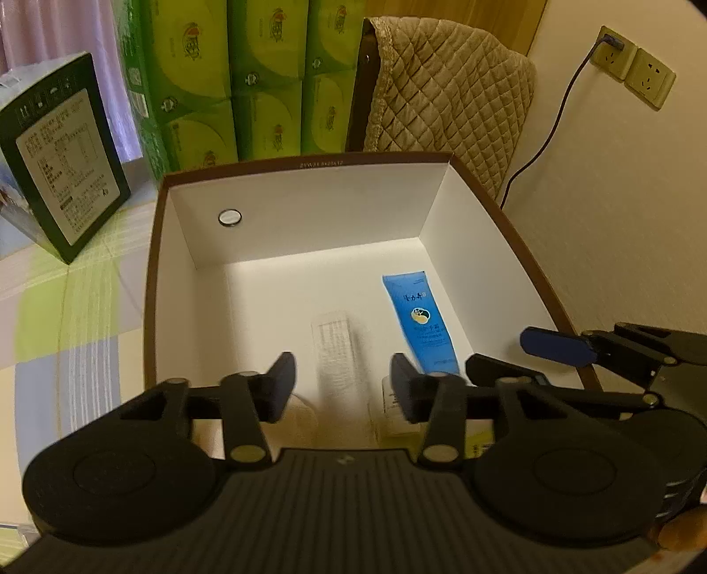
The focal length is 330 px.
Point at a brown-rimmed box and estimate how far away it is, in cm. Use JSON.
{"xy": [237, 296], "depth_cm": 29.0}
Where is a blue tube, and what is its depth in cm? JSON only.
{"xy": [425, 334], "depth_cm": 28.4}
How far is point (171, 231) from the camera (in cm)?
21.4
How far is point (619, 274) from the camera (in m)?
0.495
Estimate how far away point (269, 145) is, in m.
0.334
